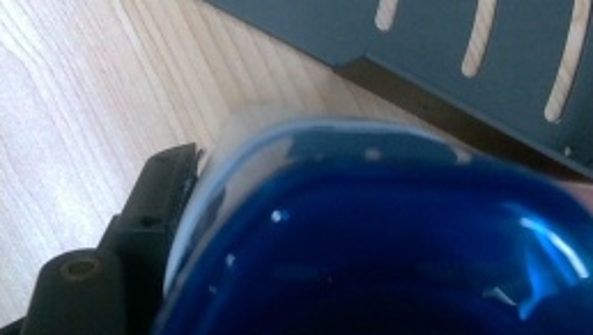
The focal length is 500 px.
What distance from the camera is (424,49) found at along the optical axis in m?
0.210

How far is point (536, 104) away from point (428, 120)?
0.160 feet

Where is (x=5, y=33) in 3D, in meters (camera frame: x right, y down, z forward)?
(-0.113, -0.052, 0.181)

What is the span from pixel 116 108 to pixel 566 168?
0.549 ft

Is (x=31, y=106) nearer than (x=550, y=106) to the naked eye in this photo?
Yes

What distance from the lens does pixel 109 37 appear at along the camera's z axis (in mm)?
188

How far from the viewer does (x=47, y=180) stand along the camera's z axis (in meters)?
0.189

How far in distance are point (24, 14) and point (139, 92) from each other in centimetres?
5.3

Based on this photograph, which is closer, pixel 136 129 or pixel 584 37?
pixel 136 129

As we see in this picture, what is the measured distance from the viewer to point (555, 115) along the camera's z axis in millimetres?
223

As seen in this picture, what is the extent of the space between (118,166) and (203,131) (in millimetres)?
37

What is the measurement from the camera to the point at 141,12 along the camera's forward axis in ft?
0.623

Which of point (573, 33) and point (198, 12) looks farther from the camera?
point (573, 33)

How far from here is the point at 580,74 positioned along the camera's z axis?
8.74 inches

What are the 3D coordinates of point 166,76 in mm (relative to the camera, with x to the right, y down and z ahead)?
(-52, -36, 194)

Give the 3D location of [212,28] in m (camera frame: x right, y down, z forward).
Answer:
(-0.034, -0.055, 0.195)

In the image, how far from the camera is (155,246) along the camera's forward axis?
0.255 ft

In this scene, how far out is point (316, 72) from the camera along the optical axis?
0.669 ft

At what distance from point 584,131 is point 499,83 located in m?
0.042

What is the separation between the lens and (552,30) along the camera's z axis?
8.61 inches

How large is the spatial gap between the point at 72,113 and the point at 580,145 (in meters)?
0.210
